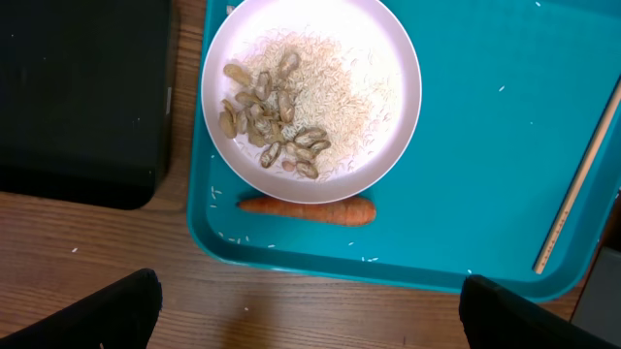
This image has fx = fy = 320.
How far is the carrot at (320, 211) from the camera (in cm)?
30.5
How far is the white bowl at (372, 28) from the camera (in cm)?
27.6
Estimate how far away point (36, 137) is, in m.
0.279
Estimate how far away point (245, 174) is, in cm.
28.3
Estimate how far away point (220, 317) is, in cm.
33.7
